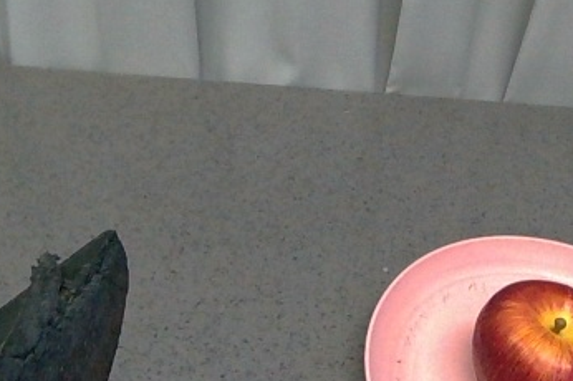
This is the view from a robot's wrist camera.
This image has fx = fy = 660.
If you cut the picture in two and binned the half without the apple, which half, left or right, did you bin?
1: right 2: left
2
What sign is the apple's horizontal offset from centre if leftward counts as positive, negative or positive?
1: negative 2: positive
1
